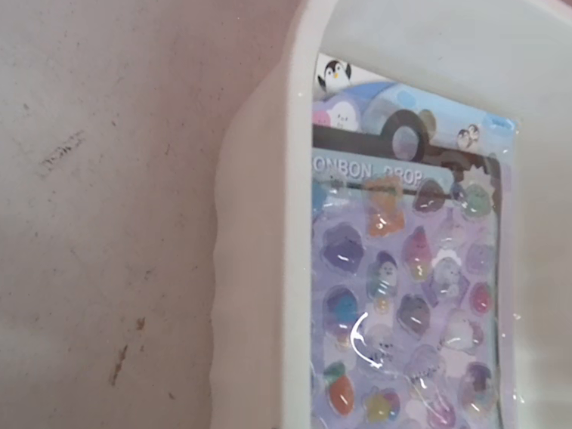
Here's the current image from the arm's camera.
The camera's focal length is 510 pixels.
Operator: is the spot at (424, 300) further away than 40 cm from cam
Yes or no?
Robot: no
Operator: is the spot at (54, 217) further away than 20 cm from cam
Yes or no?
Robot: no
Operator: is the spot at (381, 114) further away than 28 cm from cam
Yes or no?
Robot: no
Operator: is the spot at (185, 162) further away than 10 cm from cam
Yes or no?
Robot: yes
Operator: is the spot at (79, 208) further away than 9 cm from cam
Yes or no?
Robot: yes
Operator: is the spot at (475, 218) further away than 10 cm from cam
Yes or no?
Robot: yes
